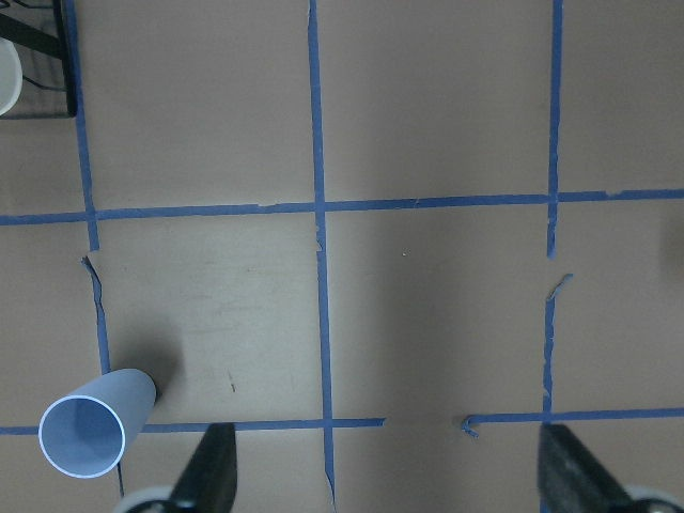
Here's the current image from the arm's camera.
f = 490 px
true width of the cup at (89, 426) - 7.7 cm
